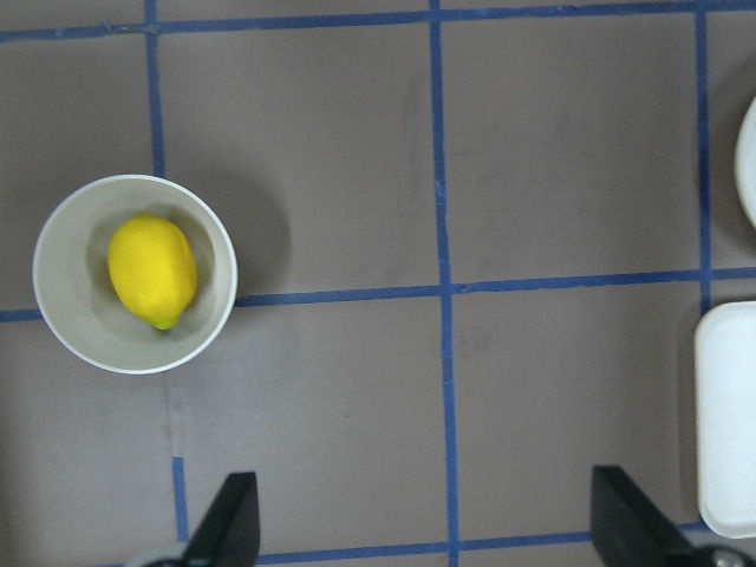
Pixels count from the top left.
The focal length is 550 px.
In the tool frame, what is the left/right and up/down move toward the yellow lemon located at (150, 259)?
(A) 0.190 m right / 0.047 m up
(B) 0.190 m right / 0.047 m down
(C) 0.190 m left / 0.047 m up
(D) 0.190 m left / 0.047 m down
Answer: C
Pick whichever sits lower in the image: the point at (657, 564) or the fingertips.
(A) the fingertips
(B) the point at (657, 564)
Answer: B
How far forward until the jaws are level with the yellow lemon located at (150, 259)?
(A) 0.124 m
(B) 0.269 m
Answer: B
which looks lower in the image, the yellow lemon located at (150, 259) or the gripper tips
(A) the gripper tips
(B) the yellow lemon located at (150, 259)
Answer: A
